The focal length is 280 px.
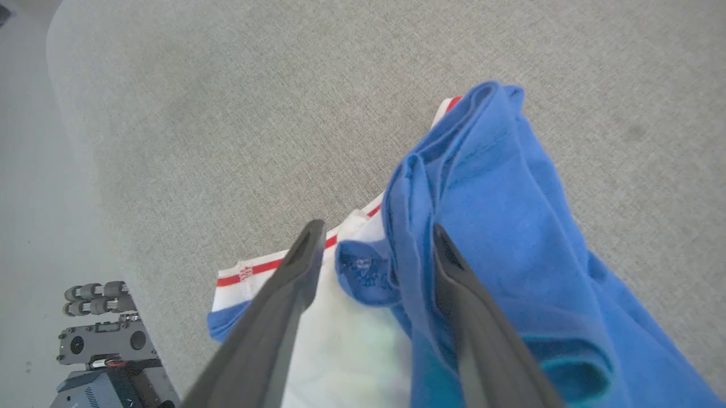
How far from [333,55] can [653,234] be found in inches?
7.96

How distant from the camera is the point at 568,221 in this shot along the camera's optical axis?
5.06 inches

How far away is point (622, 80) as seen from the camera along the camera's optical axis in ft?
0.516

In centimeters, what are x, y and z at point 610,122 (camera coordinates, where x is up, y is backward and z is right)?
(4.4, -15.0, 13.4)

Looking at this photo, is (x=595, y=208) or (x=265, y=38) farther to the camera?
(x=265, y=38)

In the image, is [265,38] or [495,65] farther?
[265,38]

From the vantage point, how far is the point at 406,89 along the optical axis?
16.9cm

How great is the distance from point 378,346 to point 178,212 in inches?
5.81

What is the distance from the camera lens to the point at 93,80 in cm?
22.2

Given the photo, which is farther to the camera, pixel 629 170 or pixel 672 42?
pixel 672 42

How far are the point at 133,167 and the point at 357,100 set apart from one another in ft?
0.551

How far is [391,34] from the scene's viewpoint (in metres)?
0.181

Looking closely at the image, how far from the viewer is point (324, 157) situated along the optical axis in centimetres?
16.5

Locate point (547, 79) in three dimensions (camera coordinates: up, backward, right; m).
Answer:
(0.072, -0.161, 0.106)

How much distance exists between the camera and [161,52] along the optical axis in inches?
8.44

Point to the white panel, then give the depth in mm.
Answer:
(346, 351), 134 mm

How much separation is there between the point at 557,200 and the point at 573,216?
1.7 cm

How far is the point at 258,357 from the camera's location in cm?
6.2
